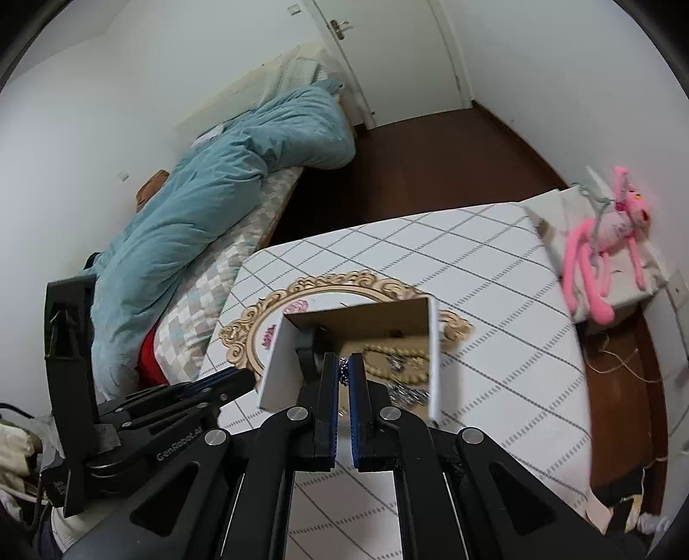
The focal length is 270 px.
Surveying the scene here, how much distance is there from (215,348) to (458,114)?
2.235 meters

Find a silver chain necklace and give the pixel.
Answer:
(343, 370)

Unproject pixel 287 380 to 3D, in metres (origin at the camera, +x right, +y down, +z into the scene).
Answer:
(-0.067, 0.105, 0.300)

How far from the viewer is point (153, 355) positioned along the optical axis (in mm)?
447

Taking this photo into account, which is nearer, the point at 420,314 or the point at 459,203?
the point at 420,314

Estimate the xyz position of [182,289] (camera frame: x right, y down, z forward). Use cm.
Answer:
(-37.1, -0.7, 53.4)

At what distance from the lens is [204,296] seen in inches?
20.45

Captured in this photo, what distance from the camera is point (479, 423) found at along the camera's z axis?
0.721ft

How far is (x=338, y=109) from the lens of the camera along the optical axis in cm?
125.9

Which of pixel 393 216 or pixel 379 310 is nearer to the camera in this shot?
pixel 379 310

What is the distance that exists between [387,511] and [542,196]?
85.9cm

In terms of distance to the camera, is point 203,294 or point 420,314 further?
point 203,294

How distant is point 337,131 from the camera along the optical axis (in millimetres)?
1144

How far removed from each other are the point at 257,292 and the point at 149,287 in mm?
254

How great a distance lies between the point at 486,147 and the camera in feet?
4.018

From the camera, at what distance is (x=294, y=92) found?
1285 mm

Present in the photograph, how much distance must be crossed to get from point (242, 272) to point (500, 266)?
0.484 m

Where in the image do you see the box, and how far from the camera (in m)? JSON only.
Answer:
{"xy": [280, 370], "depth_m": 0.293}

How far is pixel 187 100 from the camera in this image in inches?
65.33
